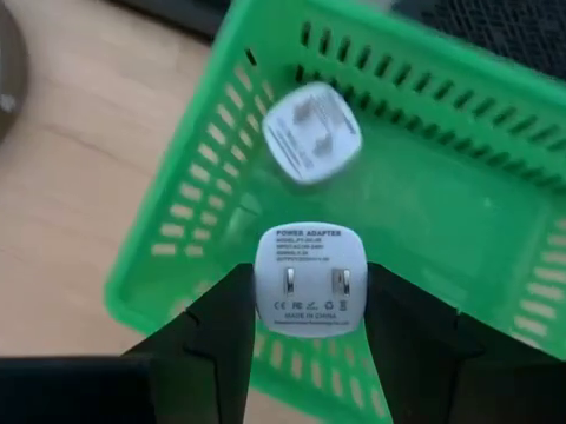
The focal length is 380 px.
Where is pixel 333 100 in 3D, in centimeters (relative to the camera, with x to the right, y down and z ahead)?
(1.7, -3.8, 13.0)

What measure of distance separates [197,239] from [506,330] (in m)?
0.13

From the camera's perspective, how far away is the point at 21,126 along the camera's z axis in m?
0.17

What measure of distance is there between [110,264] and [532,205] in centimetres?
18.0

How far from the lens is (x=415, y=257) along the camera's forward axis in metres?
0.16

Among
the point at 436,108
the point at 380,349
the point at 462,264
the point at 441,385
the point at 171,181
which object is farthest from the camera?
the point at 462,264

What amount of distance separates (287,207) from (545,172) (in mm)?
99

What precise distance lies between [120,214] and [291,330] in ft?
0.35

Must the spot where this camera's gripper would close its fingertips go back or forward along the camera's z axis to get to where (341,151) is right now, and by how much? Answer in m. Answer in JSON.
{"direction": "forward", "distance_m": 0.021}

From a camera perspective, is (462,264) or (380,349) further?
(462,264)

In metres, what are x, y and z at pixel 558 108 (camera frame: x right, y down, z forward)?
(0.078, -0.029, 0.111)

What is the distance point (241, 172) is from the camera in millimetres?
155

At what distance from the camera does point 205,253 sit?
0.502 ft

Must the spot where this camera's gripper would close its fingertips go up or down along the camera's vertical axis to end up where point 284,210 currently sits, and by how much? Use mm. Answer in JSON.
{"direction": "up", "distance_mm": 20}

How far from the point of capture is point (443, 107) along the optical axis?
0.439ft

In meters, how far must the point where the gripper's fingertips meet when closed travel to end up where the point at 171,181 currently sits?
0.05

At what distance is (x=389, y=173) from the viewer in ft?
0.53

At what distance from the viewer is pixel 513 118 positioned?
123 millimetres

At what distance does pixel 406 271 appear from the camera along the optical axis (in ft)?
0.52

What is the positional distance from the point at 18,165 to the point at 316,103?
0.14 meters

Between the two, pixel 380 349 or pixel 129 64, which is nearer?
pixel 380 349

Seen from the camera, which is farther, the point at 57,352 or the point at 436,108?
the point at 57,352

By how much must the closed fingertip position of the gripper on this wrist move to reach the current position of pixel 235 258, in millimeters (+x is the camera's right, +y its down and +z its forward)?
(-27, 1, 52)

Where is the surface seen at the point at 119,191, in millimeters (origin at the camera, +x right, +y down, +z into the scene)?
(-73, -9, 168)

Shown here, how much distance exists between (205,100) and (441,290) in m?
0.12

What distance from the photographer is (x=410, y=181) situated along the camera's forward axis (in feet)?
0.53

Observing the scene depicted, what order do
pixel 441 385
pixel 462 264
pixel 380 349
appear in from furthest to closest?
1. pixel 462 264
2. pixel 380 349
3. pixel 441 385
